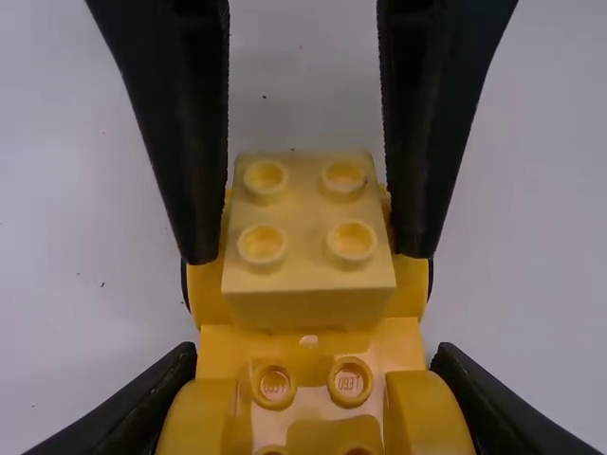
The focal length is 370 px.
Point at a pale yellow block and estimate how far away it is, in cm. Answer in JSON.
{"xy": [308, 293], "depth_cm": 7.1}
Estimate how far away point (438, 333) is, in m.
0.106
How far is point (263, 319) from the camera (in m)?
0.080
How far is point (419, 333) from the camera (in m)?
0.089
